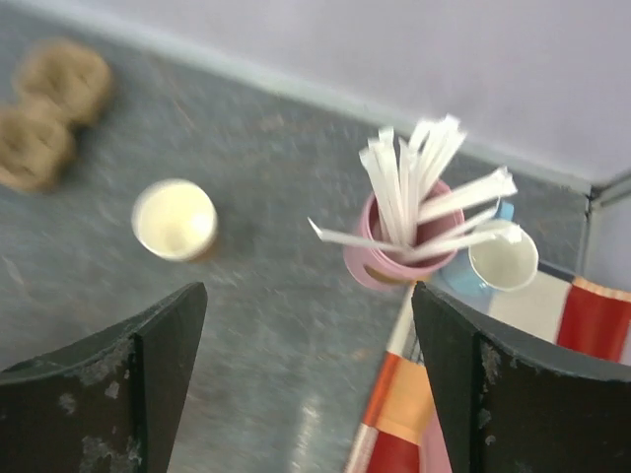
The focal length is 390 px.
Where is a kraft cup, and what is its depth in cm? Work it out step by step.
Location: (174, 216)
Endpoints: (132, 220), (217, 220)
Size in pixels = 217 − 132 = 85 px
Real size ≈ 9.4 cm
Distance from the camera = focal length × real size ÷ size in pixels = 390 × 9.4 ÷ 85 = 43.1 cm
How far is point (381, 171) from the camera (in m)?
0.360
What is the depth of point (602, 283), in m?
0.554
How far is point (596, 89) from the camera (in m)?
0.454
